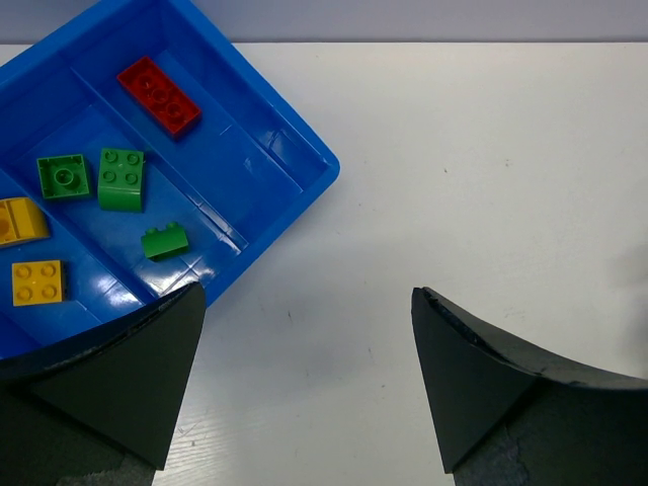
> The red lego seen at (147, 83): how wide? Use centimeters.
Close to 3 cm.
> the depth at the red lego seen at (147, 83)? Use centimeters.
It's roughly 33 cm from the lens.
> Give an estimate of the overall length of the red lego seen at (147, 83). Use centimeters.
Estimated 7 cm.
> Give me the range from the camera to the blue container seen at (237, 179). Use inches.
The blue container seen at (237, 179) sits about 14 in away.
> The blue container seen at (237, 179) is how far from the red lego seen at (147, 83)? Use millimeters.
They're about 108 mm apart.
